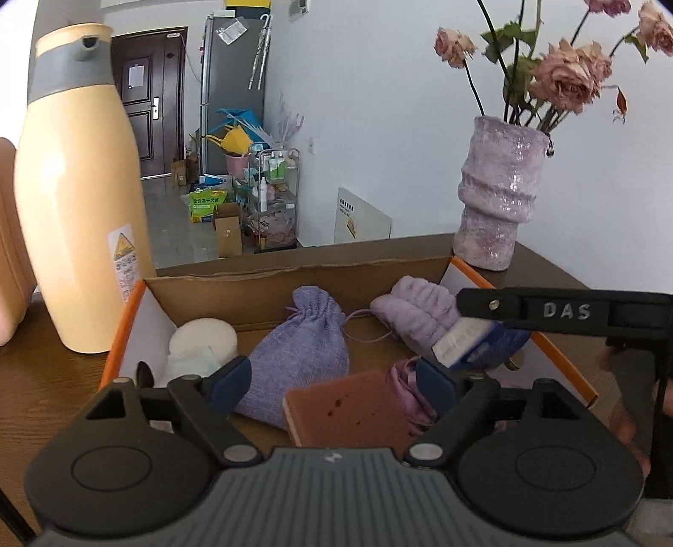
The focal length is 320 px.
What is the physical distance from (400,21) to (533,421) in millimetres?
1223

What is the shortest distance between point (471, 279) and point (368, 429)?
0.209 meters

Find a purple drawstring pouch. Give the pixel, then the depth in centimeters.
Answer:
[299, 351], 24.1 centimeters

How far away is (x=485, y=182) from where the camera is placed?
16.78 inches

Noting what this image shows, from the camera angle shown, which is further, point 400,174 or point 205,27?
point 205,27

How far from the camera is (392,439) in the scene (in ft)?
0.574

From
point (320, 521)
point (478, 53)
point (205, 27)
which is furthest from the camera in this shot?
point (205, 27)

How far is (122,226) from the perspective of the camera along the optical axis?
0.235 metres

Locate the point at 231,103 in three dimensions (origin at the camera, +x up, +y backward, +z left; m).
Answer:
(1.498, -2.392, 0.917)

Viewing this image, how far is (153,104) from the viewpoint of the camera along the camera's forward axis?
10.779 feet

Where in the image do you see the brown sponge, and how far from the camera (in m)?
(350, 417), 0.181 m

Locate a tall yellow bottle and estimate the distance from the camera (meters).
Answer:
(78, 202), 0.193 meters

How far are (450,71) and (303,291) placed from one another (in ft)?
2.710

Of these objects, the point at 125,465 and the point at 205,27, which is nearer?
the point at 125,465

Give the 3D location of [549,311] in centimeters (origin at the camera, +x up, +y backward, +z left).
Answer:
(-1.7, -12.4, -10.0)

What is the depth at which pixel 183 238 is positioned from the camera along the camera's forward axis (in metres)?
2.225

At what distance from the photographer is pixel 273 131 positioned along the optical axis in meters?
2.310

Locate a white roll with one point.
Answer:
[201,342]

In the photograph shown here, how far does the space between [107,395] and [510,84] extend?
19.58 inches

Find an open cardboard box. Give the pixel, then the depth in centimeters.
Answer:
(230, 299), 29.6 centimeters

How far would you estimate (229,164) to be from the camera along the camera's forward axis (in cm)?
244.3

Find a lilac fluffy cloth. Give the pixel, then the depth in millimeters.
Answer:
(416, 317), 276 millimeters

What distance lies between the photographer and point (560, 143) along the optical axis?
1.616 ft
